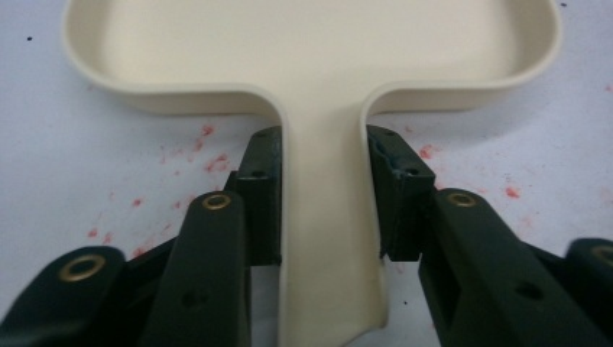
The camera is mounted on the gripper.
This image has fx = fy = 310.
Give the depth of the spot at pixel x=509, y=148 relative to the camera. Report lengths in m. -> Roughly 0.116m.
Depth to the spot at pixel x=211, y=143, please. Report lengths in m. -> Roughly 0.110m from the viewpoint.
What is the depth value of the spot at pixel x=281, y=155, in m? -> 0.086m, roughly.
